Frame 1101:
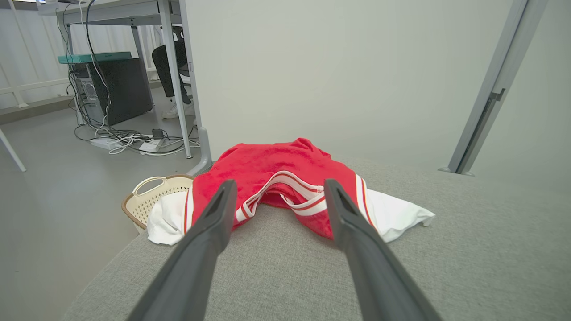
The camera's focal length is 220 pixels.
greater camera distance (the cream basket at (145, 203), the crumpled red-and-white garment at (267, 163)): the cream basket
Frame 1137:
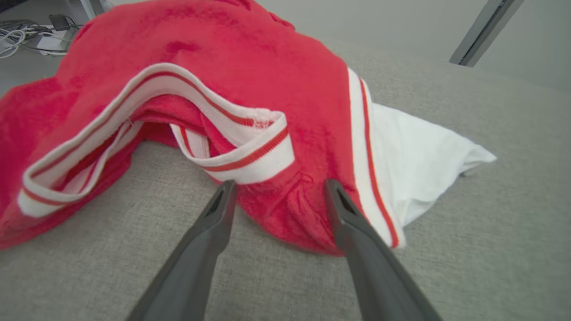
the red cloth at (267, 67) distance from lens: 0.11 m
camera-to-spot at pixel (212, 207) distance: 0.09 m
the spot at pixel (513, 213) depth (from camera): 0.13 m
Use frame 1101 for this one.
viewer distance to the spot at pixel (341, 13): 0.62 m
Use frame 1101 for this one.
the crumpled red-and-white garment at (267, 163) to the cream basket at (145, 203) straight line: 0.60 m
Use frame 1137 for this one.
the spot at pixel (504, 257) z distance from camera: 0.12 m
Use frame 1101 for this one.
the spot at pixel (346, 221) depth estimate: 0.08 m
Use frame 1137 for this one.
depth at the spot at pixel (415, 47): 0.54 m
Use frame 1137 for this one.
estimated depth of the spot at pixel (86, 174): 0.11 m
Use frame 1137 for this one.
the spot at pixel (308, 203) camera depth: 0.10 m
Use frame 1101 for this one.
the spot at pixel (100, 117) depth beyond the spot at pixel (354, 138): 0.87 m
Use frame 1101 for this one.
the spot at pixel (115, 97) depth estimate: 1.70 m
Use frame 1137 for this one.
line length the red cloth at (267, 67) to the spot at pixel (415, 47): 0.60 m
